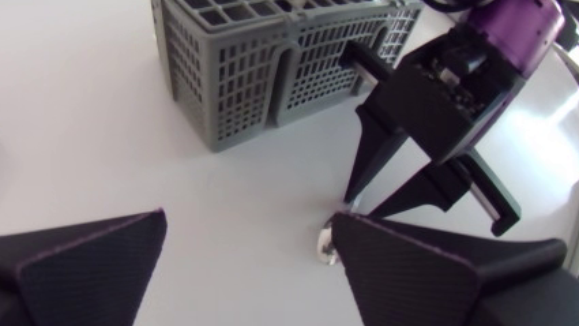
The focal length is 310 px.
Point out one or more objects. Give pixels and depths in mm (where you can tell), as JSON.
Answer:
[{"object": "spoon", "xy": [324, 243]}, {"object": "basket", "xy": [275, 68], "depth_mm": 200}]

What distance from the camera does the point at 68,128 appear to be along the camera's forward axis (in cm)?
22.7

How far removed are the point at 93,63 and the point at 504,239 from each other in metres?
0.475

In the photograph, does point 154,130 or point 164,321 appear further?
point 154,130

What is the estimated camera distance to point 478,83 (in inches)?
4.99

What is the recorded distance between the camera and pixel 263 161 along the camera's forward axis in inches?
9.91

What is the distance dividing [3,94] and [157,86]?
0.192 metres

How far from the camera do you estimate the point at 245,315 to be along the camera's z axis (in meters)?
0.188

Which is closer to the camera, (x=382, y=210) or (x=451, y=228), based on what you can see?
(x=382, y=210)

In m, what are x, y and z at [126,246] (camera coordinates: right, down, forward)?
(-0.044, 0.024, 0.074)

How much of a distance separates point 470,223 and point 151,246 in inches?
11.07

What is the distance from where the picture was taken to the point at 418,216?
10.01 inches

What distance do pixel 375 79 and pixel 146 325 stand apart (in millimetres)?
227

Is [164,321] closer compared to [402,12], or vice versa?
[164,321]

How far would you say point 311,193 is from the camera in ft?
0.806

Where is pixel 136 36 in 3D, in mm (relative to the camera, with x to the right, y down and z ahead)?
(-173, -146, 303)

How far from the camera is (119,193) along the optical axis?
0.211 metres

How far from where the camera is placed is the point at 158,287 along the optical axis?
18.4cm
